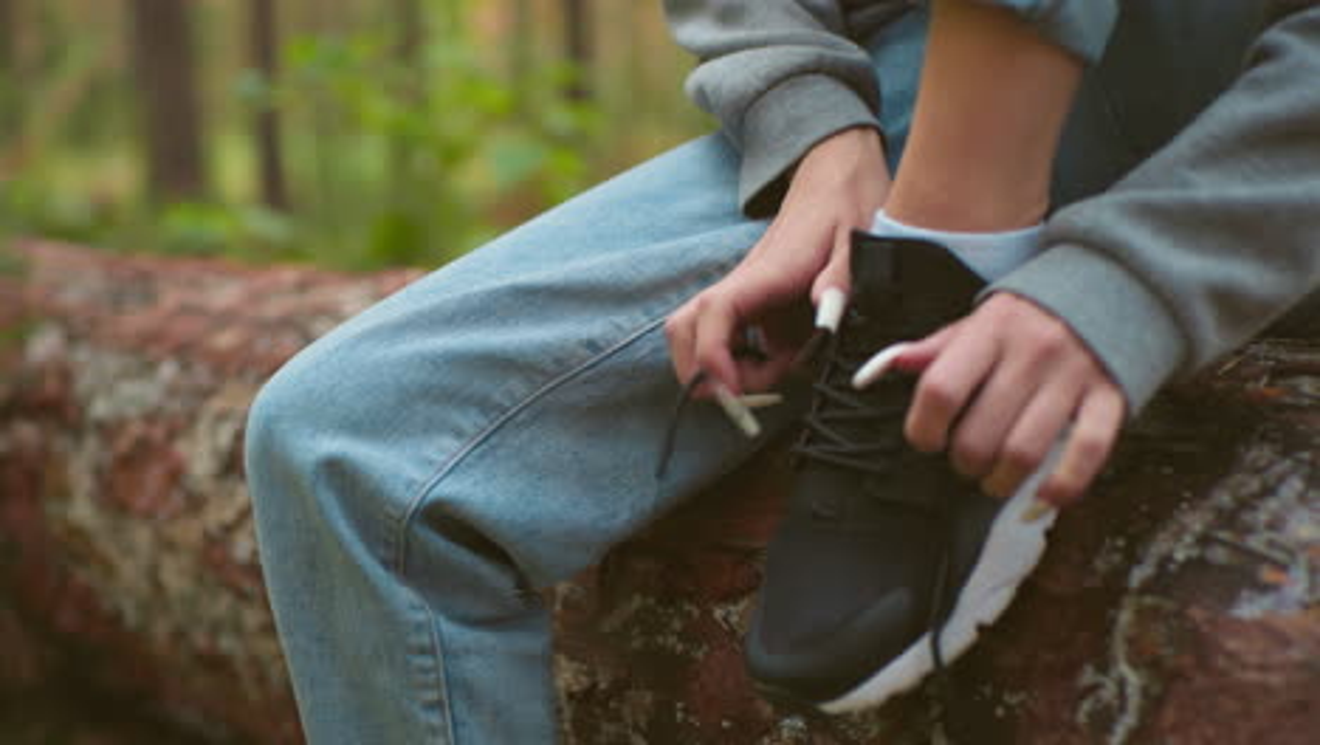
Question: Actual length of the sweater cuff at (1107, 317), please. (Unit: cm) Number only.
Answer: 8.2

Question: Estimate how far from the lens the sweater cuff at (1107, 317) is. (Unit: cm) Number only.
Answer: 83.5

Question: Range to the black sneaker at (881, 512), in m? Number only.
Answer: 0.916

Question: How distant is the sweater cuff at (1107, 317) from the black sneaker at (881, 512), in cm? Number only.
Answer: 15.7

